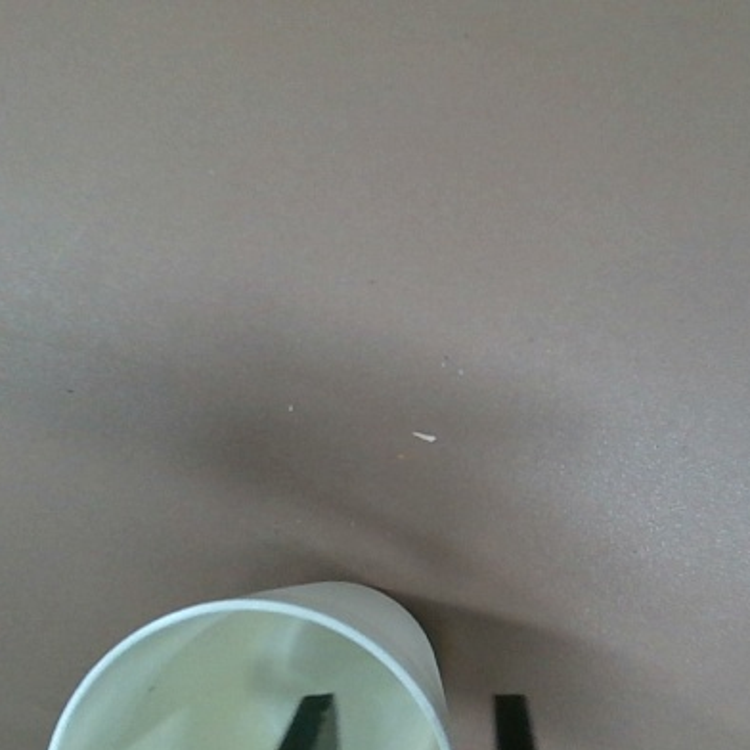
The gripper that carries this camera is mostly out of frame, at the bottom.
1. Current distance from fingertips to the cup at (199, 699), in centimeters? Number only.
5.6
